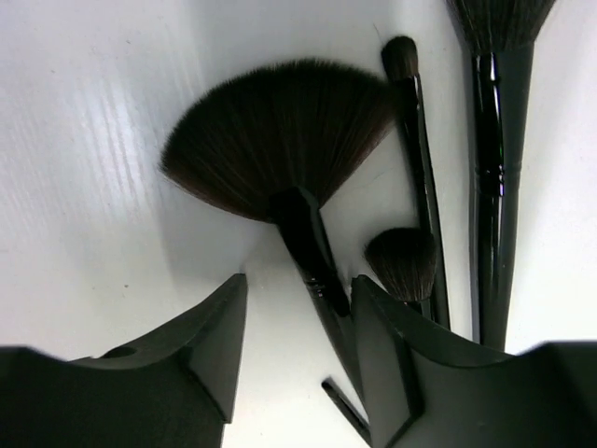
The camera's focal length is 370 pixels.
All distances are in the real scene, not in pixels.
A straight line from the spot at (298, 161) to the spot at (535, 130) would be 3.3 inches long.
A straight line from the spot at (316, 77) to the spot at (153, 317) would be 4.7 inches long.
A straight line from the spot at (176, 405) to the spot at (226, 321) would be 1.6 inches long.
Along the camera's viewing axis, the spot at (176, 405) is 2.6 inches out.
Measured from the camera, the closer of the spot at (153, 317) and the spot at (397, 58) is the spot at (397, 58).
